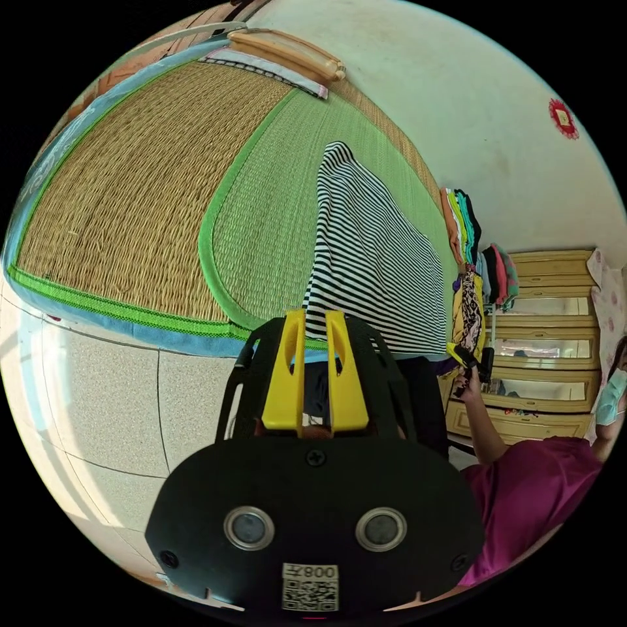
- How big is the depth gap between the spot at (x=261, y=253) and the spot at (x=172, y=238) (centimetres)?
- 6.7 centimetres.
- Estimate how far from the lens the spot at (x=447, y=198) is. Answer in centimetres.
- 85.7 centimetres.
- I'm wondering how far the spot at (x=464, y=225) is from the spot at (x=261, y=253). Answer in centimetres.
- 120.7 centimetres.
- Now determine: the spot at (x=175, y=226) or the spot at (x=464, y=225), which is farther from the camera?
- The spot at (x=464, y=225).
